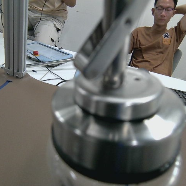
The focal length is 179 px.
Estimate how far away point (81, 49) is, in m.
0.174
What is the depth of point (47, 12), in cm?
152.1
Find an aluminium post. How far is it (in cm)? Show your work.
Pixel: (15, 38)
Endpoints: (4, 39), (27, 39)
Apparent span = 27 - 4 = 23 px
Real span ≈ 6.7 cm
Depth = focal length · real span / apparent span = 179 · 6.7 / 23 = 52.1 cm
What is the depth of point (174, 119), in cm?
30.0
